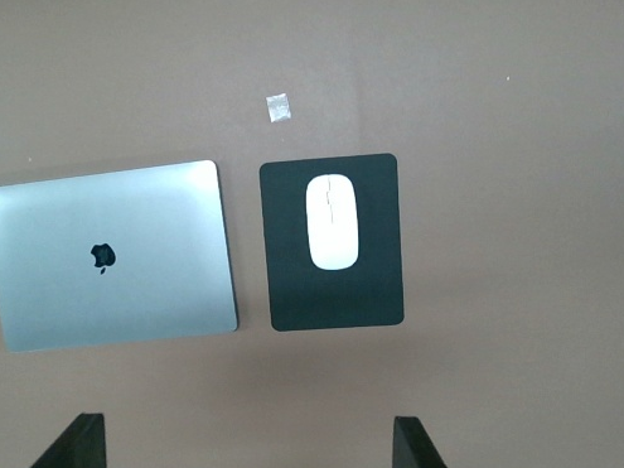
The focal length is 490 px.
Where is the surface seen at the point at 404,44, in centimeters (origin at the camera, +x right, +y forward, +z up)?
(10.5, 56.9, 21.6)

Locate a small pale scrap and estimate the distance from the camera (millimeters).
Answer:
(277,107), 577 millimeters

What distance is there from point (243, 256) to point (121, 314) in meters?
0.171

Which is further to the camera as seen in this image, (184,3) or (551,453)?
(551,453)

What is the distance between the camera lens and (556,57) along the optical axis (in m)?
0.571

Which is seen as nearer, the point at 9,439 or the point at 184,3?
the point at 184,3

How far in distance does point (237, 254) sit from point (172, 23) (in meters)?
0.283

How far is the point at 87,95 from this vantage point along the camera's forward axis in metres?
0.574

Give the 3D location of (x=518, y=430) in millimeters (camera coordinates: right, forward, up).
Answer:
(258, 620, -247)

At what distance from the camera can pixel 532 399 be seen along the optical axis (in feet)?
2.019

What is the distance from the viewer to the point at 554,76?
0.573 metres

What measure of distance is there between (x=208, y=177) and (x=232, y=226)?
6.6 centimetres

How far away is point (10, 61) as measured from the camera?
1.870 feet

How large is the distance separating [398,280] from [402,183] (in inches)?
4.59

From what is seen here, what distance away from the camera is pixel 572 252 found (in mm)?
595

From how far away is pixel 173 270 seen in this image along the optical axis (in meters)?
0.587

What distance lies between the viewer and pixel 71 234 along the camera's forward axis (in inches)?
22.92
